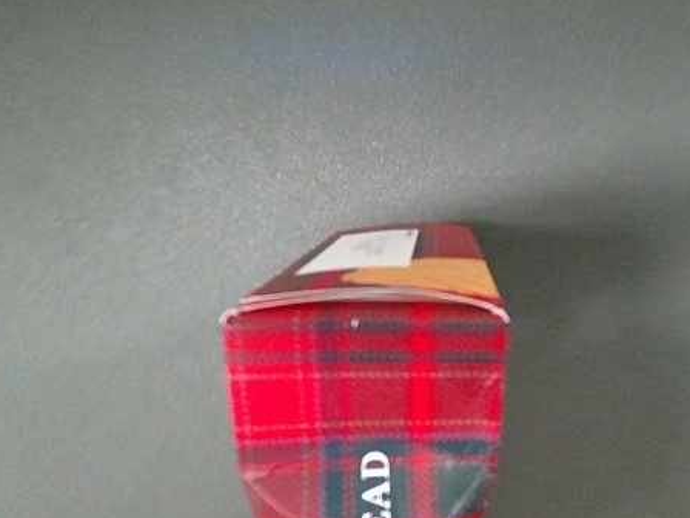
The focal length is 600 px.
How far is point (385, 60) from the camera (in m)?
0.19
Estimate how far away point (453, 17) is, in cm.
18.5
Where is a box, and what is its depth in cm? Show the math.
Pixel: (367, 353)
Opposite edges: (242, 479), (496, 455)
Size in the image = sqrt((496 - 242)^2 + (479 - 455)^2) = 255 px
Real size: about 3.6 cm
Distance from the camera = focal length * real size / size in the image = 600 * 3.6 / 255 = 8.5 cm
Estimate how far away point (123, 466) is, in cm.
22.2
